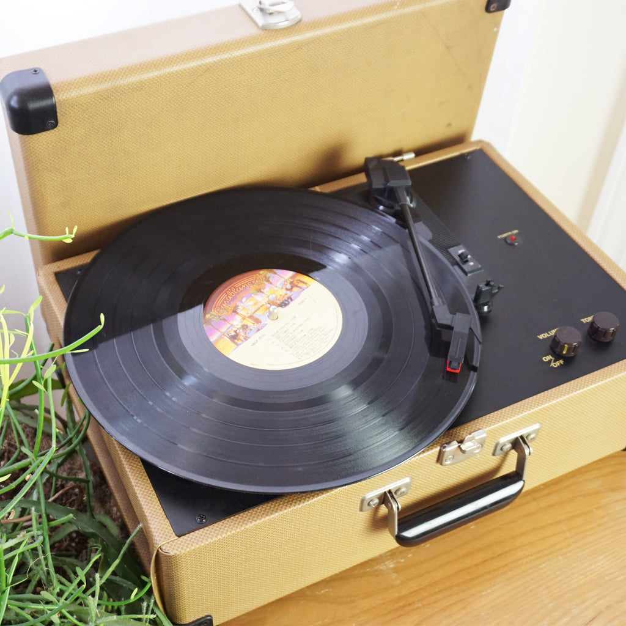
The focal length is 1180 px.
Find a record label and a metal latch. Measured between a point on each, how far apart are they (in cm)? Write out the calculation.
Record label: pixel (272, 319), depth ≈ 86.6 cm
Metal latch: pixel (462, 448), depth ≈ 81.2 cm
Difference across the image ≈ 15.9 cm
Depth difference = 86.6 - 81.2 = 5.4 cm
Straight-line distance = √(difference across the image² + depth difference²) = √(15.9² + 5.4²) = 16.8 cm
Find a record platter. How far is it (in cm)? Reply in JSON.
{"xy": [287, 365], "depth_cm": 82.8}
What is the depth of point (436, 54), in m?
0.958
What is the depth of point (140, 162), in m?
0.880
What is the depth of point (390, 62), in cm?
93.5
